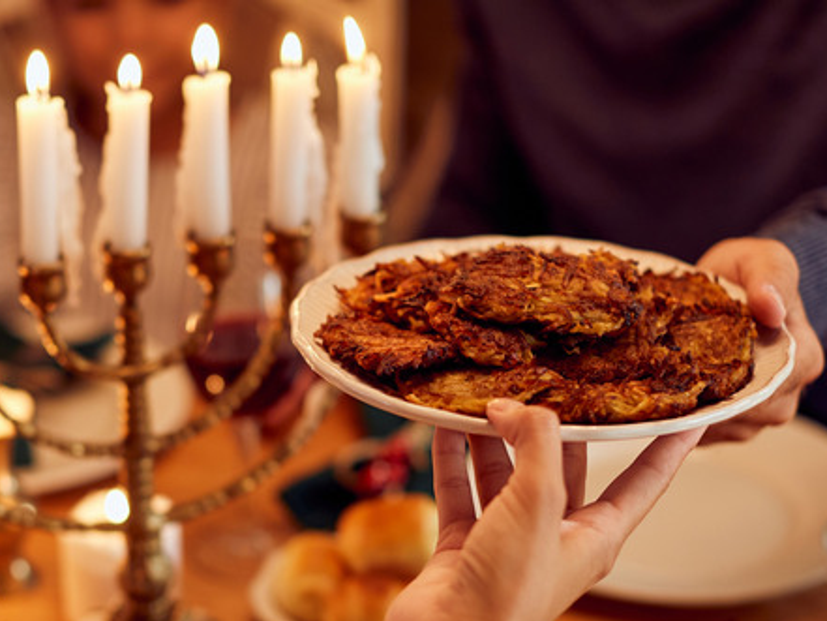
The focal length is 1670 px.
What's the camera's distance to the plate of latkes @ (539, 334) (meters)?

Looks like 0.779 m.

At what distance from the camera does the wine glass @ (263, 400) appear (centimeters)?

Around 108.2 cm.

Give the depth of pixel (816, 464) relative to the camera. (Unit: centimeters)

Approximately 120.2 cm.

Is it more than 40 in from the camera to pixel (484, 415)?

No.

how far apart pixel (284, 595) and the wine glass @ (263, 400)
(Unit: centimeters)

approx 12.9 cm

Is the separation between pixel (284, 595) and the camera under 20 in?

No.

